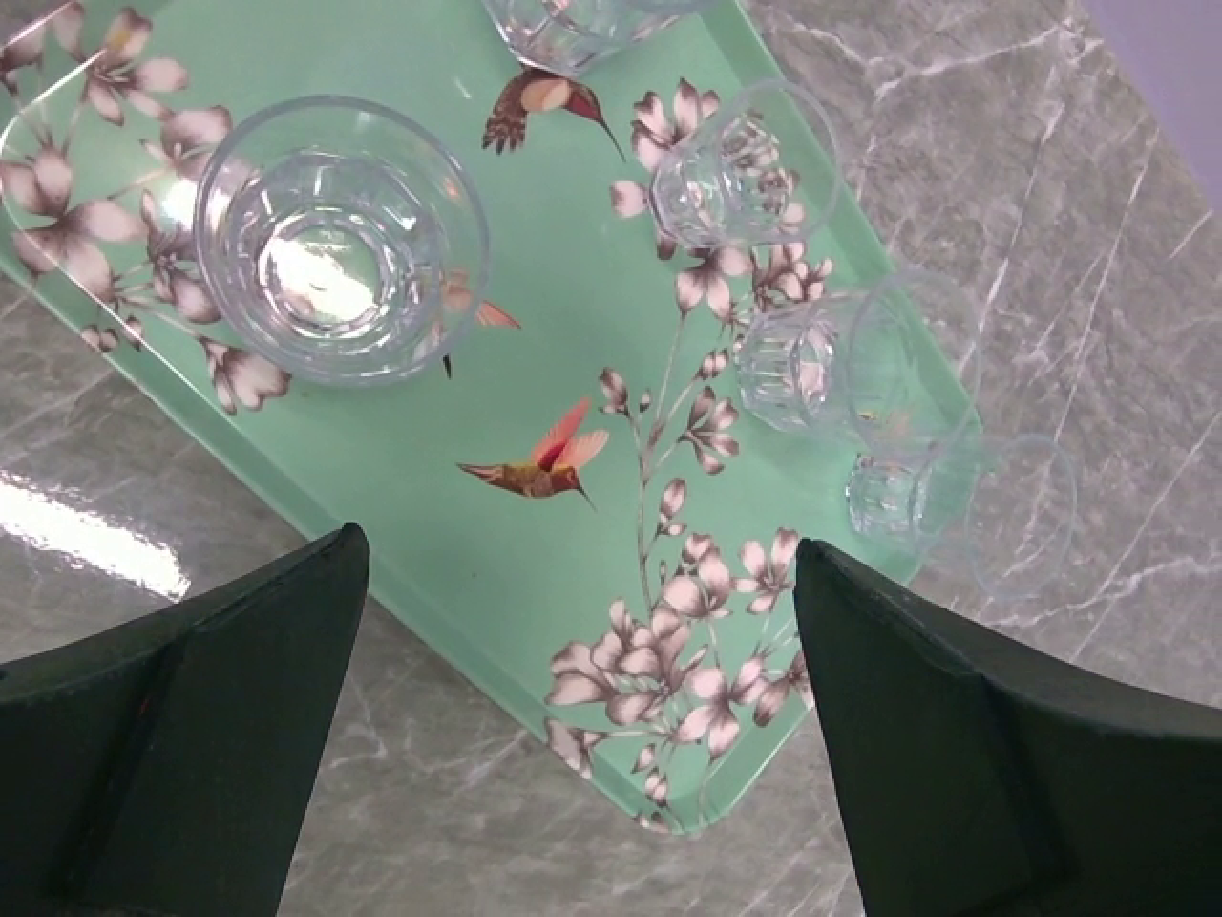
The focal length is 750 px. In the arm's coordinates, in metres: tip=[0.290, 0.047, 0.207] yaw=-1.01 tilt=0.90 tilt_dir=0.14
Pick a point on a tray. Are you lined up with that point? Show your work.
Tray: pixel (625, 625)
Where the gripper would land, going straight down: (395, 470)
Error right in the picture ≈ 0.112 m
Error up in the picture ≈ -0.082 m
Picture right, in the arm's axes = (cos(yaw), sin(yaw)) = (cos(-1.01), sin(-1.01)) = (0.532, -0.847)
Picture up, in the arm's axes = (-sin(yaw), cos(yaw)) = (0.847, 0.532)
Move = error right * picture right + error up * picture up = 0.112 * (0.532, -0.847) + (-0.082) * (0.847, 0.532) = (-0.010, -0.138) m
New position = tip + move = (0.290, 0.047) + (-0.010, -0.138) = (0.280, -0.091) m
Length of the move = sqrt((-0.010)^2 + (-0.138)^2) = 0.138 m
Lined up (within 0.02 m)? 0.138 >= 0.02, so no
